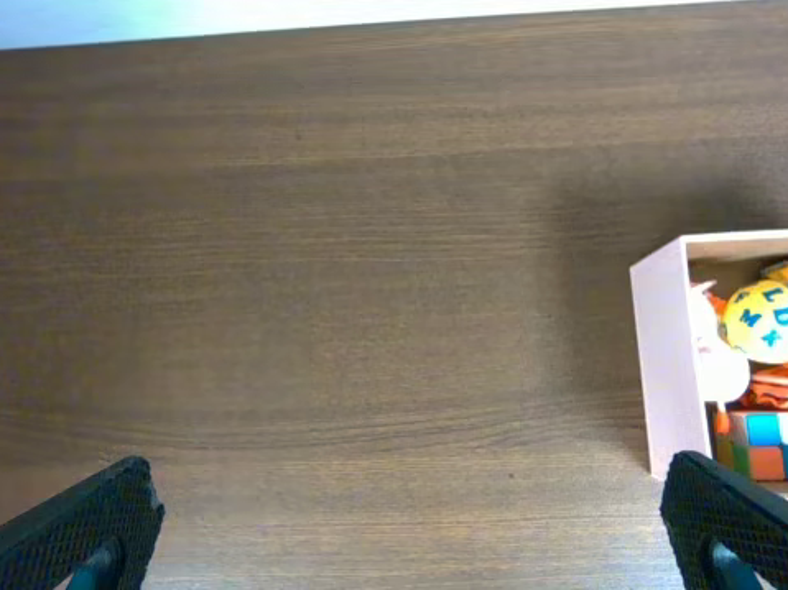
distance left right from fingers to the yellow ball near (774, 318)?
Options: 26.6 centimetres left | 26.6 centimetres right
26.6 centimetres right
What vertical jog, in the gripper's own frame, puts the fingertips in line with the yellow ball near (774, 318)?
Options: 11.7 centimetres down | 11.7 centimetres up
11.7 centimetres down
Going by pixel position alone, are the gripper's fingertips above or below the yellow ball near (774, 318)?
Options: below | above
below
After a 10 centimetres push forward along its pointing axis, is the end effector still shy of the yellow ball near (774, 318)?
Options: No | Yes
Yes
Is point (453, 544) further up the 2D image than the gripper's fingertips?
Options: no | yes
no
